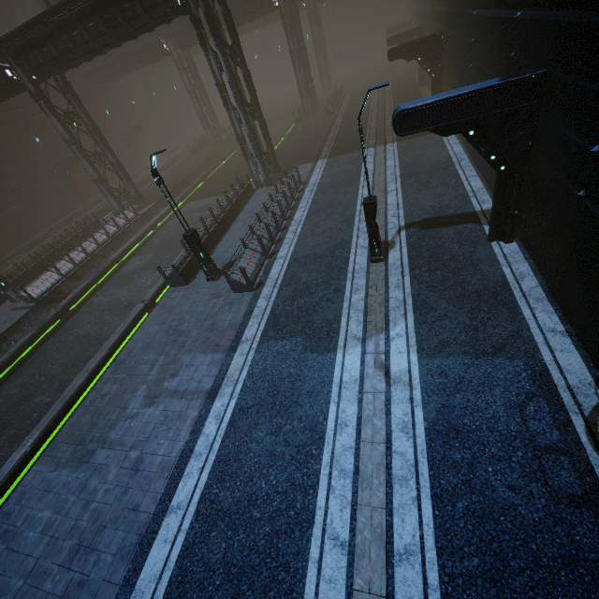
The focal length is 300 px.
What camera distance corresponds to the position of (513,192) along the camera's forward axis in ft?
30.4

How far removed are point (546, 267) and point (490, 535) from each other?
7153 millimetres

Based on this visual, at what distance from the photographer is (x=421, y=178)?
1593 cm

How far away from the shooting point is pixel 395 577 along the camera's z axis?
5.13 meters

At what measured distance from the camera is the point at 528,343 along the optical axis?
24.7ft

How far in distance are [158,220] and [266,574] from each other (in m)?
25.7

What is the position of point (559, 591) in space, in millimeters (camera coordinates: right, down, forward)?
(3906, 4398, 4504)

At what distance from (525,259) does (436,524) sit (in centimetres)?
828

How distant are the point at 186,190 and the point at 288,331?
24.5 meters

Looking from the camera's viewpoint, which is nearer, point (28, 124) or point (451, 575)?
point (451, 575)

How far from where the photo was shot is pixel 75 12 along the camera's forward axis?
16453 millimetres

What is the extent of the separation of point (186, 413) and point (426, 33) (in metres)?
37.9

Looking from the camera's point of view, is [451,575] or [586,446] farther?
[586,446]

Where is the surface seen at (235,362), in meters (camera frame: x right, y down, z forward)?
(-2.11, 2.08, 9.86)

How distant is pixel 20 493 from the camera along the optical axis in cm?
847

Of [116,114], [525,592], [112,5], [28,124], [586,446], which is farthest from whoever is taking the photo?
[116,114]

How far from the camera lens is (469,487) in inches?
226

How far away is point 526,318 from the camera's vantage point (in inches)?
316

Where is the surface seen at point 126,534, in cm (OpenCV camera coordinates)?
(-395, 538, 685)

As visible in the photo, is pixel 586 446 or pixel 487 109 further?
pixel 487 109

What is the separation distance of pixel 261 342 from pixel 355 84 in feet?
163

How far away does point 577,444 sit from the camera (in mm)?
5750

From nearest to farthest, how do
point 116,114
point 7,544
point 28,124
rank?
point 7,544, point 28,124, point 116,114
